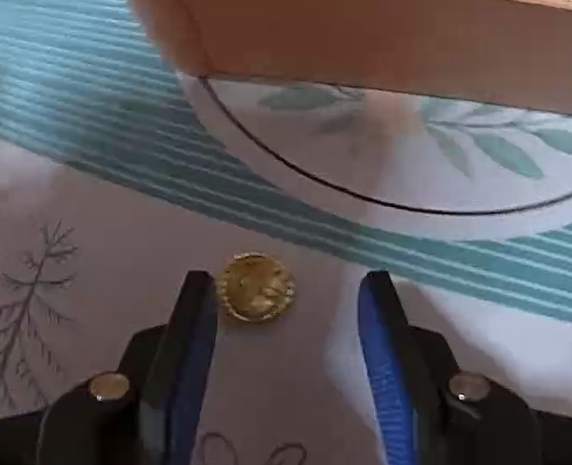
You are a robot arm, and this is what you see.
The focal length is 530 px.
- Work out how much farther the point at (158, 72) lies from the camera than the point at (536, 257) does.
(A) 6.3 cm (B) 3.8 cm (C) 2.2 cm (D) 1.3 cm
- B
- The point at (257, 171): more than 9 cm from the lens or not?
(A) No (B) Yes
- B
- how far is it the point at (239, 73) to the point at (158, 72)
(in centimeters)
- 3.0 cm
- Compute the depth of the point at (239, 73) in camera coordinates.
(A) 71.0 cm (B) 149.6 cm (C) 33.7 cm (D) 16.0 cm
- D
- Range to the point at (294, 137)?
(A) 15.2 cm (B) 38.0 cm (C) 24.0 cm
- A
